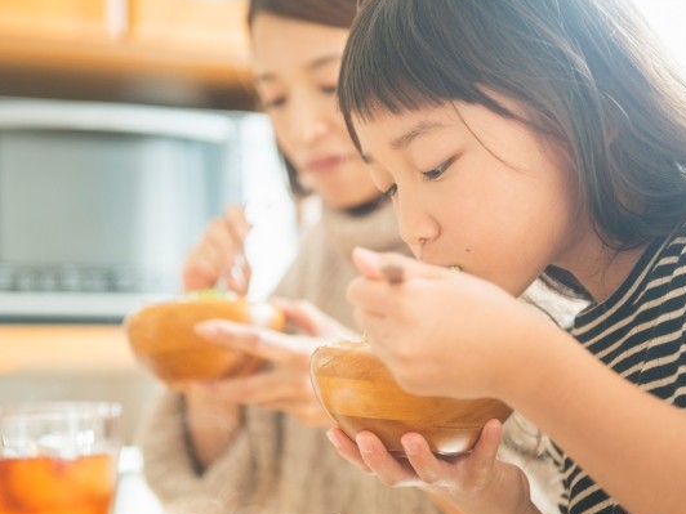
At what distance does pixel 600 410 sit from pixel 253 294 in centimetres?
189

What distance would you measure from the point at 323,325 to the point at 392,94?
601 millimetres

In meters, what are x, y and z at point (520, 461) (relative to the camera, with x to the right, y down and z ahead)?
(0.21, 0.24, 1.24)

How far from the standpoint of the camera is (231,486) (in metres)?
1.78

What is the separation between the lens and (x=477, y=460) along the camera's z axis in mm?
830

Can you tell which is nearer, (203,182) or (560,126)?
(560,126)

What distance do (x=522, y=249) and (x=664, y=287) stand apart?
0.13 m

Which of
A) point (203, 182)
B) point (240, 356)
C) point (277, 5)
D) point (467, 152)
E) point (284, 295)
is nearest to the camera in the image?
point (467, 152)

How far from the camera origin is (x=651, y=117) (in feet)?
3.07

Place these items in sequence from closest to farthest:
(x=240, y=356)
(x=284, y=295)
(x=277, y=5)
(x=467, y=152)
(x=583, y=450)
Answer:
(x=583, y=450)
(x=467, y=152)
(x=240, y=356)
(x=277, y=5)
(x=284, y=295)

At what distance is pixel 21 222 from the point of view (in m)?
2.32

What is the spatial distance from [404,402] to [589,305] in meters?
0.39

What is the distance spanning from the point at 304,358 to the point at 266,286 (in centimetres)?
126

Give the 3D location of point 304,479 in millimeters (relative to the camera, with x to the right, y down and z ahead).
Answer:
(-63, 370, 1762)

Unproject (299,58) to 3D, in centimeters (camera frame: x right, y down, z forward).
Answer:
(-6, -29, 153)

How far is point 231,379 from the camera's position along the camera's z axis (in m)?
1.37

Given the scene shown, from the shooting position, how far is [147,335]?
1.29m

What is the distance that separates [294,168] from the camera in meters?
1.88

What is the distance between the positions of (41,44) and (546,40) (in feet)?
5.56

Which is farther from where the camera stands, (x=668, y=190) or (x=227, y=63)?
(x=227, y=63)

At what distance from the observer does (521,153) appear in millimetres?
882

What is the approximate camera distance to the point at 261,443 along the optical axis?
1.82 m

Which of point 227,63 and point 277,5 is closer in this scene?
point 277,5
